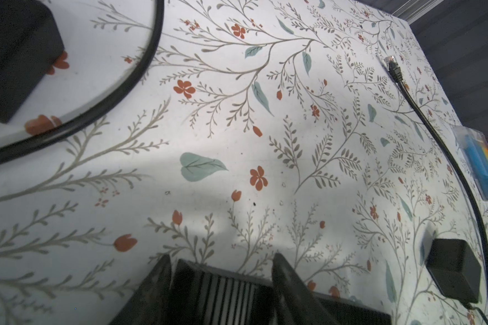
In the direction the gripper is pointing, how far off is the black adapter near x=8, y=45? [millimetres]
25 millimetres from the fingertips.
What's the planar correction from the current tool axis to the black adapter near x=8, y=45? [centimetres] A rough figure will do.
You'd move 8 centimetres left and 9 centimetres up.
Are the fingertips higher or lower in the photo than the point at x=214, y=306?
In the photo, the fingertips appear higher than the point at x=214, y=306.
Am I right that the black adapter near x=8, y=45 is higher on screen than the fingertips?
Yes.
